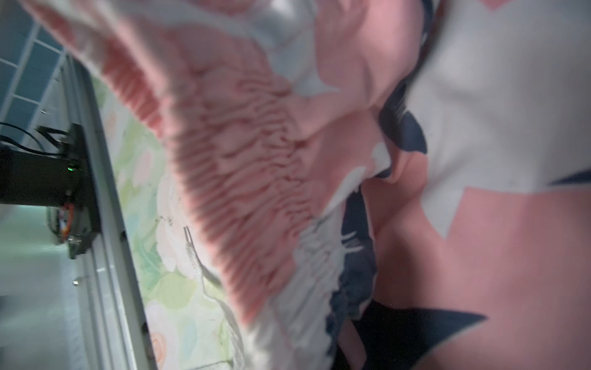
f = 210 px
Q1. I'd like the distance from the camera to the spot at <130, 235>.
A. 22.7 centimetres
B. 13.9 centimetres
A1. A.

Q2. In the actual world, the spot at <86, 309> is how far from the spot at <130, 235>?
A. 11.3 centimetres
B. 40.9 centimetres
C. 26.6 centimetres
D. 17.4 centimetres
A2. A.

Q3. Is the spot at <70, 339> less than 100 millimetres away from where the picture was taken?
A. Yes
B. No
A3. B.

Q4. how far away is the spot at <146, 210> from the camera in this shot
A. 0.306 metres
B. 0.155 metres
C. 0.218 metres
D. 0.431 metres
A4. C.

